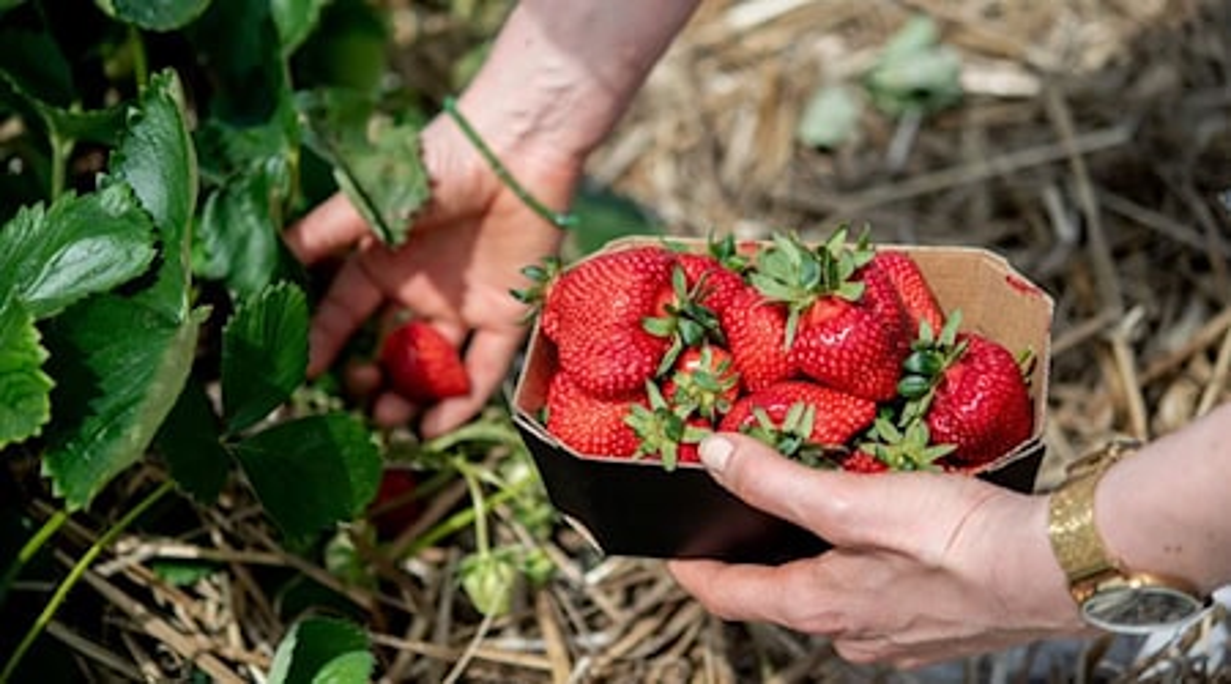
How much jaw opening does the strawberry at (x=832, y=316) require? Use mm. Somewhere near 37 mm.
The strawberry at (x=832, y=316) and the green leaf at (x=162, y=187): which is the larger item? bigger is the green leaf
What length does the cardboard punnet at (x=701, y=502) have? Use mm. Around 183 mm long.
